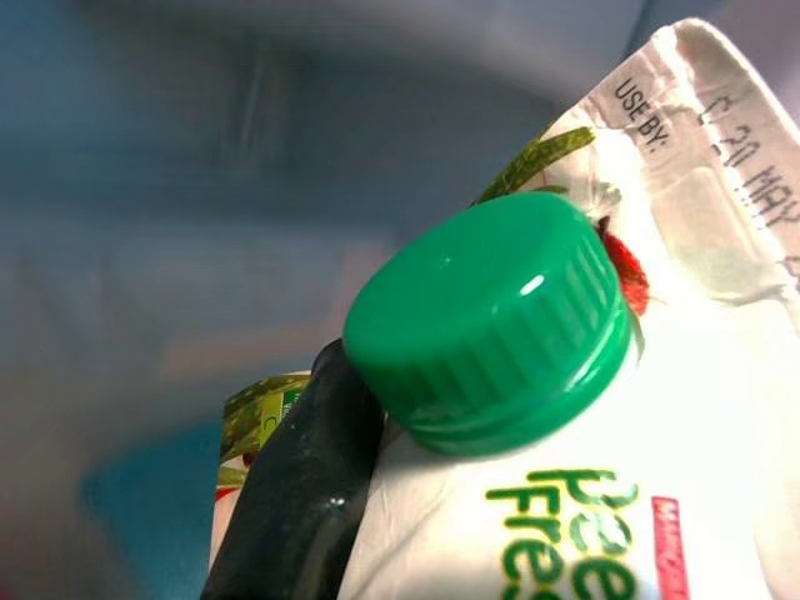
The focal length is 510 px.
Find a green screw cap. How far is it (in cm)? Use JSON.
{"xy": [488, 334], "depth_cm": 5.5}
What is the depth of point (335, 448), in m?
0.063
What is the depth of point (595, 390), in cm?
5.7
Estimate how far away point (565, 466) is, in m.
0.053
